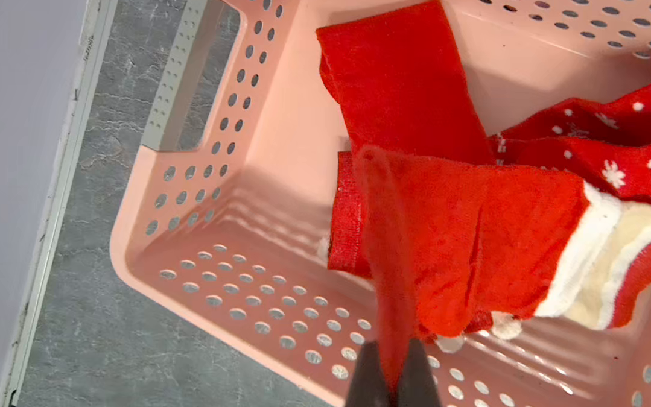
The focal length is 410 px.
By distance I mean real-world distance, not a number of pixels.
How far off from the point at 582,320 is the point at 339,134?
17.5 centimetres

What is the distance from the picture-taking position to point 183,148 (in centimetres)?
24.9

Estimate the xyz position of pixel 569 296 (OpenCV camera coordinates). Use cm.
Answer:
(12.8, 4.5, 20.5)

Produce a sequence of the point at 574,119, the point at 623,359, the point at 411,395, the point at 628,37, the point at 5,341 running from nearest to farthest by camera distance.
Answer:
1. the point at 411,395
2. the point at 628,37
3. the point at 574,119
4. the point at 623,359
5. the point at 5,341

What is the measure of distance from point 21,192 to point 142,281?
237 mm

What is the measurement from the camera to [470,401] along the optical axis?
0.227 meters

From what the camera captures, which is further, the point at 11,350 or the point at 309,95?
the point at 11,350

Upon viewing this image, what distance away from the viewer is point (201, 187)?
266mm

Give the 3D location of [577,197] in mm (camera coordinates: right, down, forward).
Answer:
(126, -3, 189)

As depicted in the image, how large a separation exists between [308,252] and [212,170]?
8.1 centimetres

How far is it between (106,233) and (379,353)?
30.7 cm

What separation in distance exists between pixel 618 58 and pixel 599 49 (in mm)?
13

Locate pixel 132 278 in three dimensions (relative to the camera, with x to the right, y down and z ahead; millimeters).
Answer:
(-96, 33, 232)

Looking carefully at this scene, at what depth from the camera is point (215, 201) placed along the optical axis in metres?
0.286

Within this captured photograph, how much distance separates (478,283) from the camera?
21.3cm

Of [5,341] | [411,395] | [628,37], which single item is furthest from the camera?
[5,341]

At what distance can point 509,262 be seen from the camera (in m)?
0.212

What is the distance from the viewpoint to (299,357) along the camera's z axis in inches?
8.54

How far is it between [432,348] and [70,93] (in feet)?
1.218

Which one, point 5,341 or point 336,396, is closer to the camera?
point 336,396

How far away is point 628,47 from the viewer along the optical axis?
0.190 meters

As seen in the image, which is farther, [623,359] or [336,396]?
[623,359]

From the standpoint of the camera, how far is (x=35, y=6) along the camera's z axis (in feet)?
1.116
